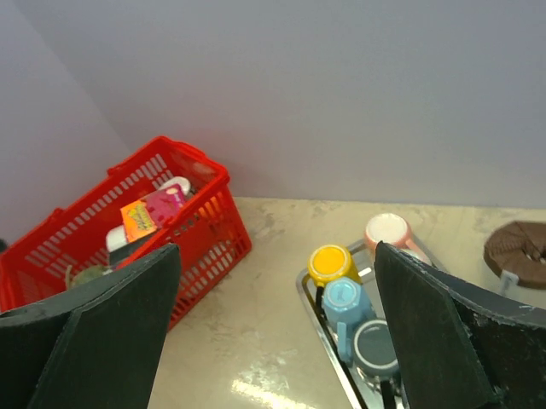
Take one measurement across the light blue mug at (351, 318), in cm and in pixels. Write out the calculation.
True size ≈ 7.1 cm
Edges: (330, 325), (373, 311)
Apparent size = sqrt((373 - 330)^2 + (325 - 311)^2) = 45 px
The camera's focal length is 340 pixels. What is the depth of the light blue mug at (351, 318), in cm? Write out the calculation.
Depth = focal length * true size / apparent size = 340 * 7.1 / 45 = 53.6 cm
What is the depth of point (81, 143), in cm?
84.8
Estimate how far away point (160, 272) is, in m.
0.12
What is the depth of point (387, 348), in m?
0.47
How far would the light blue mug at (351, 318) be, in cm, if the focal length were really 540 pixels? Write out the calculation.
Depth = focal length * true size / apparent size = 540 * 7.1 / 45 = 85.2 cm
